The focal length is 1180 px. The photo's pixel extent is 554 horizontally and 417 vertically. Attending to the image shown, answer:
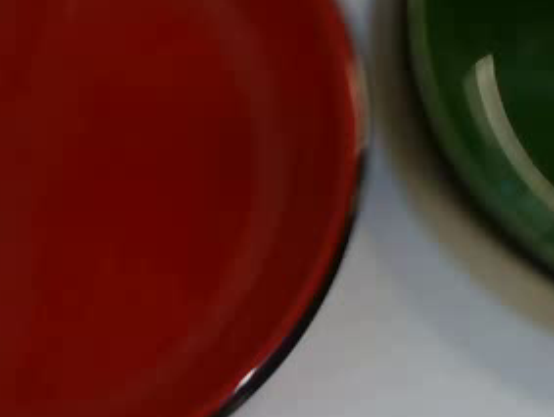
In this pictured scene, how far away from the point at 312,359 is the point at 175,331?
0.046 meters

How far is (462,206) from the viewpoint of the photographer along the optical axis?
41.3cm

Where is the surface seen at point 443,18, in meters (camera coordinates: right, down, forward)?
(0.058, -0.066, 0.422)

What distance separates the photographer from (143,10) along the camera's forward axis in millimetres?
429

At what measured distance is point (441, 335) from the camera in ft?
1.301

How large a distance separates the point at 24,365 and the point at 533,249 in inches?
6.65

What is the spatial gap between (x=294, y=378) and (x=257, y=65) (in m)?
0.112

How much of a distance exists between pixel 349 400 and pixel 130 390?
72mm

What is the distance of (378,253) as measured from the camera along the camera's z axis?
15.99 inches

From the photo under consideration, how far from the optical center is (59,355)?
0.382 meters

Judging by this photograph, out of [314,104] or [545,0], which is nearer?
[314,104]

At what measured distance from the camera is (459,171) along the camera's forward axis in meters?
0.390

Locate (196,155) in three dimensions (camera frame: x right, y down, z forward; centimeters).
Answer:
(-2.8, -1.8, 41.1)

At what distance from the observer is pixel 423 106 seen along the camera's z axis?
398 mm

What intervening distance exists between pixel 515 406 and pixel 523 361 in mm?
16

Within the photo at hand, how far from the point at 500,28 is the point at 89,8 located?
0.149 meters

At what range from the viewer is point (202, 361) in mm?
377

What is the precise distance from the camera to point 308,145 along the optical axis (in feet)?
1.316

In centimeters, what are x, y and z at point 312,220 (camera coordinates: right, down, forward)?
(1.2, 0.4, 38.8)

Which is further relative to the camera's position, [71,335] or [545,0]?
[545,0]

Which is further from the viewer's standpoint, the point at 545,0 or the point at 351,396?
the point at 545,0
